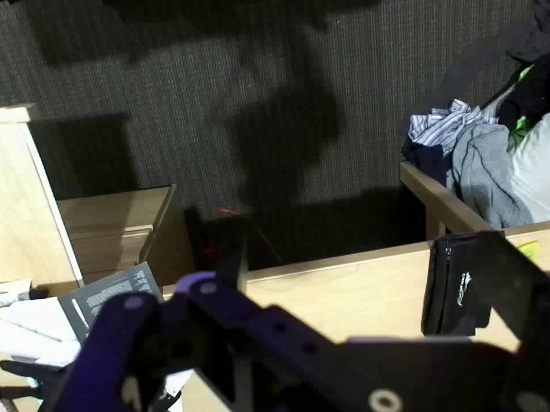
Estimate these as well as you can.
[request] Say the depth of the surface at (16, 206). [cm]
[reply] 61.2
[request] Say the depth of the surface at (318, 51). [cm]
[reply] 119.7
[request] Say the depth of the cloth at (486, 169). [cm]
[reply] 116.9
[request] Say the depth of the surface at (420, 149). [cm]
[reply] 125.8
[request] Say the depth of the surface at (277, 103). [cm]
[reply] 124.7
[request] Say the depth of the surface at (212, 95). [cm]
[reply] 122.5
